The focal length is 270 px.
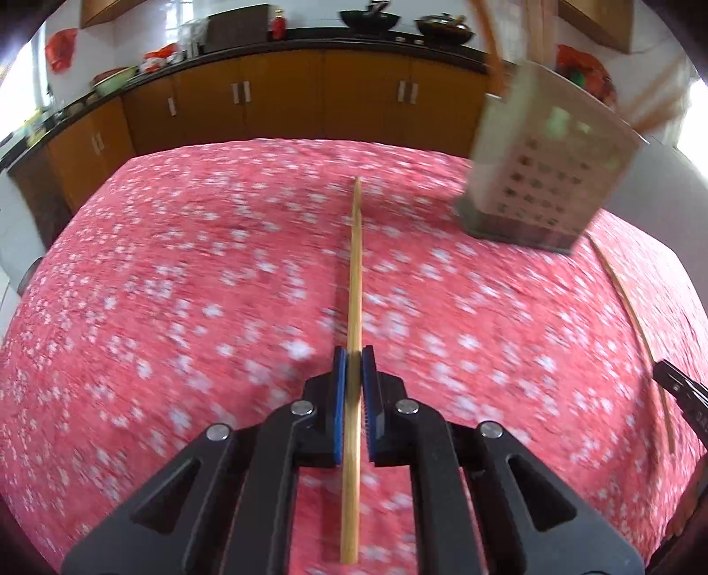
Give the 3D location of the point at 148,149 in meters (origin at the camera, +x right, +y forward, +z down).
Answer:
(-1.194, 1.088, -0.810)

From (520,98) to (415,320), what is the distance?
15.2 cm

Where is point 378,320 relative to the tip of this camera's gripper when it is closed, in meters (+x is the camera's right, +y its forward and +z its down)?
(0.014, 0.017, -0.018)

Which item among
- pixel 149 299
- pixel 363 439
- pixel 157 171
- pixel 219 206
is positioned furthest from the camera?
pixel 157 171

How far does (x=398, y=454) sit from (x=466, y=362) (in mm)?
84

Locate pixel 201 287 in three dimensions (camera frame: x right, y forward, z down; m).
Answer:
(-0.095, 0.151, -0.001)

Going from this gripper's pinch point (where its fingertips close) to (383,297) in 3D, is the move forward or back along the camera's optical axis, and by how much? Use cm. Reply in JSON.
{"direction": "forward", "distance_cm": 2.7}

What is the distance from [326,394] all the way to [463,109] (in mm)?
1403

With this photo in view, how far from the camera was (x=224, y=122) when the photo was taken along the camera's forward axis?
105.7cm

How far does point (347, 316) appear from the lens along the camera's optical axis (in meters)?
0.147

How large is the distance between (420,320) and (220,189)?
8.11 inches

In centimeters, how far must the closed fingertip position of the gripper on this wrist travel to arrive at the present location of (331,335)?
1.8

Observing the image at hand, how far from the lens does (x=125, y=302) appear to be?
0.452ft

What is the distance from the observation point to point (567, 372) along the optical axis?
0.129 metres

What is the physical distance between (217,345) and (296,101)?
50.10 inches

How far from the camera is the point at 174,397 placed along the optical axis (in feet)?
0.355

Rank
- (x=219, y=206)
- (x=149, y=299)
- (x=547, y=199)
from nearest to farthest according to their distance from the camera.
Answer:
1. (x=149, y=299)
2. (x=547, y=199)
3. (x=219, y=206)

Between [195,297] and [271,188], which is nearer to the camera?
[195,297]

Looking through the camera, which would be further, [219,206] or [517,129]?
[219,206]

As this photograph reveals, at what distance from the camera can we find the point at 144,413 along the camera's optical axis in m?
0.099

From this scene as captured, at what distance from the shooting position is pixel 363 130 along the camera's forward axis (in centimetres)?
115.0

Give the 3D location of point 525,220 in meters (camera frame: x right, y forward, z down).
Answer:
(0.139, 0.183, -0.055)

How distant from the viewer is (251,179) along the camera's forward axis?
229 mm

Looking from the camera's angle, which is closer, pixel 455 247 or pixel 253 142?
pixel 455 247

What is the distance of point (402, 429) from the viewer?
0.071m

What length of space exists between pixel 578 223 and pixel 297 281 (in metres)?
0.240

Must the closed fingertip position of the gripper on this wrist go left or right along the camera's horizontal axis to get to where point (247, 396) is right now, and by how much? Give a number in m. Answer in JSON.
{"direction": "left", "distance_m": 0.050}
